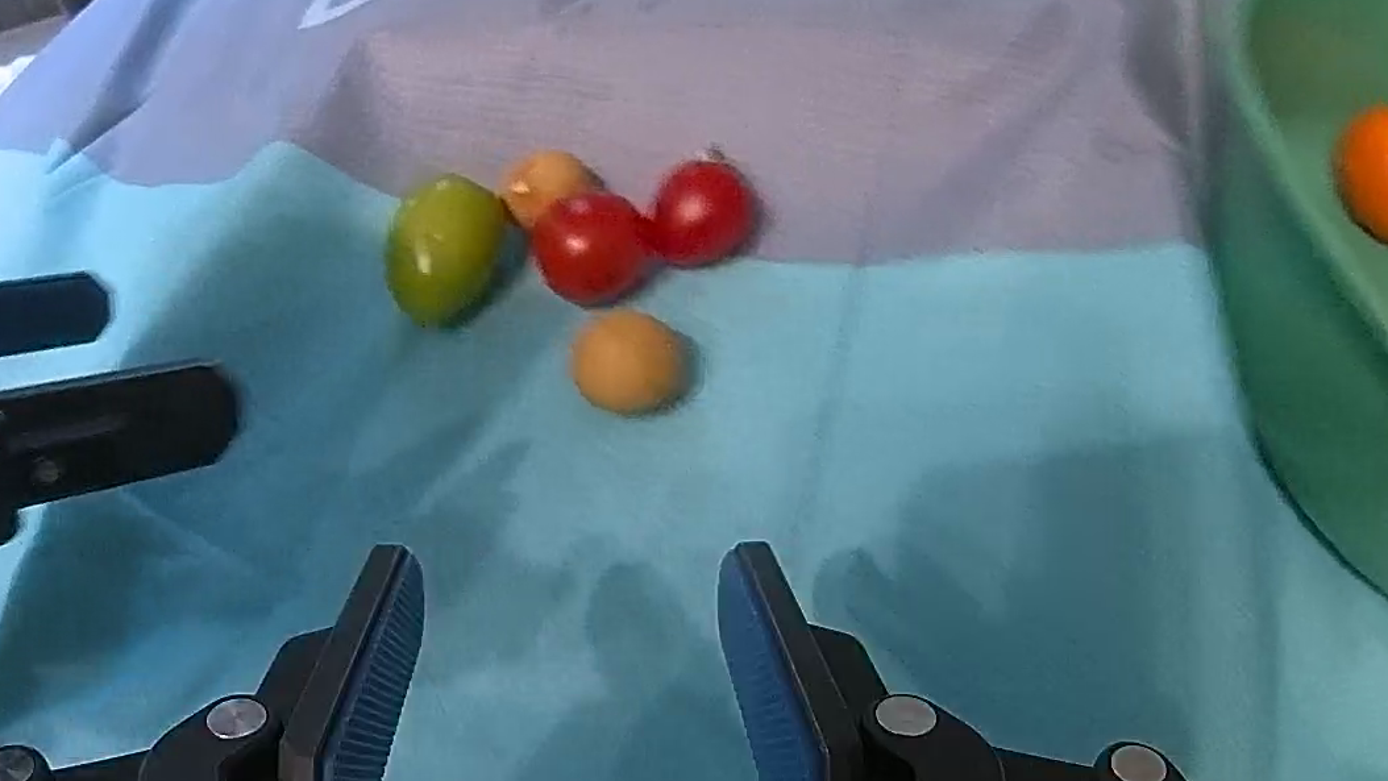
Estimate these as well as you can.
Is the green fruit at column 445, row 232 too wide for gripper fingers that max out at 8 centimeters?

no

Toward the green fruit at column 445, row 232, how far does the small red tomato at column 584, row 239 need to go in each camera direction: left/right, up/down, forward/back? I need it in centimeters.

left 3.7 centimeters, up 0.3 centimeters and forward 0.6 centimeters

